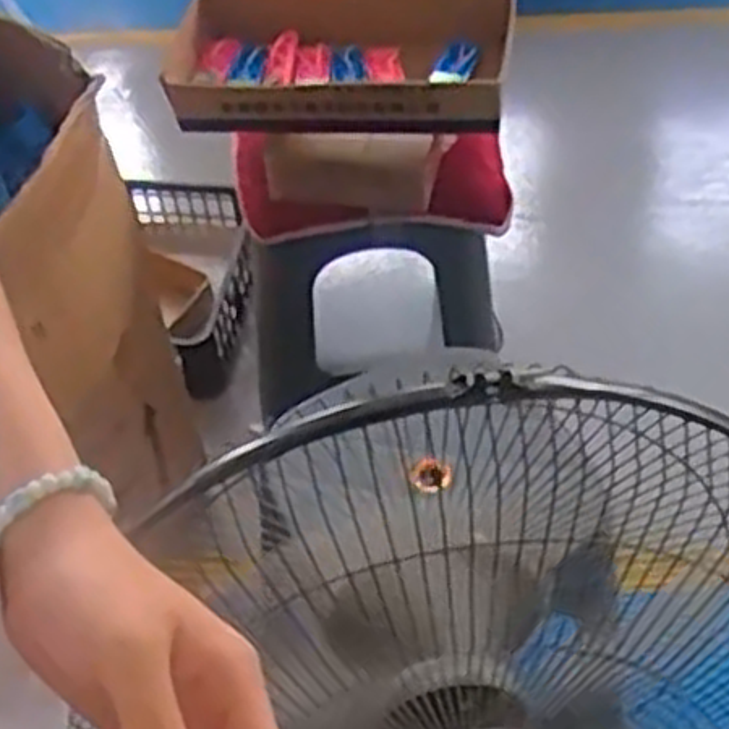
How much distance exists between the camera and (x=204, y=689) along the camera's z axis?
378 millimetres

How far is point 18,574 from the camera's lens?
400 mm

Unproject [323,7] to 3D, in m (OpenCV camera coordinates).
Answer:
(-0.058, -0.495, 1.617)

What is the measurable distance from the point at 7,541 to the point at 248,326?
162.4cm

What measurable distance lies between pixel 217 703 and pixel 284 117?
45.76 inches

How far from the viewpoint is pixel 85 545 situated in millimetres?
402

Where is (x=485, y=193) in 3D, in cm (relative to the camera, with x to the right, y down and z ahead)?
(16.4, -23.1, 156.5)

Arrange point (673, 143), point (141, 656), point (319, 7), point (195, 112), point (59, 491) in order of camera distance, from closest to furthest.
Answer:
point (141, 656) → point (59, 491) → point (195, 112) → point (319, 7) → point (673, 143)

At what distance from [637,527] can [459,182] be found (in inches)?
37.56

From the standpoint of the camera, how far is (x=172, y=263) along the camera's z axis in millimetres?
2114

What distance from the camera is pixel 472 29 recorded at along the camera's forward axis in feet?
5.145

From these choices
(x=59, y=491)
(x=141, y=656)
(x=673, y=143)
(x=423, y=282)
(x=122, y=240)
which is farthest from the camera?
(x=673, y=143)

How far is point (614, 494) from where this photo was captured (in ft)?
2.201

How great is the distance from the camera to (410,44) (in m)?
1.589

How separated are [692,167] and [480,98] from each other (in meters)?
1.163

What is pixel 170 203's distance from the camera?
2177 millimetres

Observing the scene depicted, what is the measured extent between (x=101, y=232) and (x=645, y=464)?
0.822m

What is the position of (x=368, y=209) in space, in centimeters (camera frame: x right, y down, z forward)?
(0.5, -19.8, 147.5)

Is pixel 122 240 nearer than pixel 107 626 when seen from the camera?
No

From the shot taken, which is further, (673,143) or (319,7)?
(673,143)

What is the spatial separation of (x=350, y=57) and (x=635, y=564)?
40.61 inches

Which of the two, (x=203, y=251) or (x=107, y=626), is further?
(x=203, y=251)

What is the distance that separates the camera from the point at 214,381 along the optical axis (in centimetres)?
202.0
